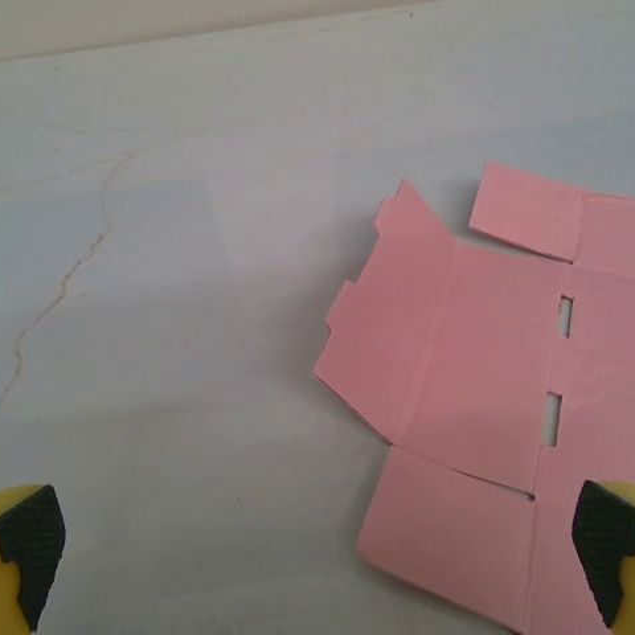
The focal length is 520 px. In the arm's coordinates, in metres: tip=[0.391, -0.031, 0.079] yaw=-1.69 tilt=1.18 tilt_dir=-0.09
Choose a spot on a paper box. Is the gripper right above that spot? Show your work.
Paper box: at (480, 397)
Spot straight below the gripper: (334, 599)
Error right in the picture ≈ 0.052 m
Error up in the picture ≈ 0.061 m
Picture right, in the arm's axes = (cos(yaw), sin(yaw)) = (cos(-1.69), sin(-1.69)) = (-0.119, -0.993)
Picture up, in the arm's axes = (-sin(yaw), cos(yaw)) = (0.993, -0.119)
Move = error right × picture right + error up × picture up = 0.052 × (-0.119, -0.993) + 0.061 × (0.993, -0.119) = (0.054, -0.059) m
Goal = tip + move = (0.391, -0.031) + (0.054, -0.059) = (0.445, -0.090) m
Length of the move = √(0.054² + (-0.059)²) = 0.080 m
Lined up (within 0.02 m)? 0.080 ≥ 0.02, so no
